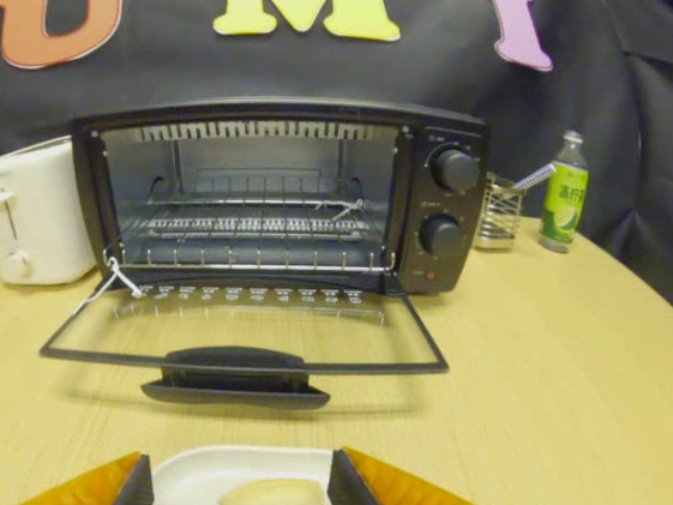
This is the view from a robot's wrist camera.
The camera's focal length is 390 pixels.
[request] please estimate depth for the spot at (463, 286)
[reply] Roughly 40.0 cm
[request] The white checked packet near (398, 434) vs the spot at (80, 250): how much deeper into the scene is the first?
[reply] I don't see a white checked packet.
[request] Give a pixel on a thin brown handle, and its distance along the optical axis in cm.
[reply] I can't find the thin brown handle in this picture.
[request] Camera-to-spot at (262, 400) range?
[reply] Roughly 20.1 cm
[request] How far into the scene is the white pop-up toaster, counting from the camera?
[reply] Roughly 28.4 cm
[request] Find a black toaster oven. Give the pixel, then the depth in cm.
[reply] (280, 196), 48.8 cm
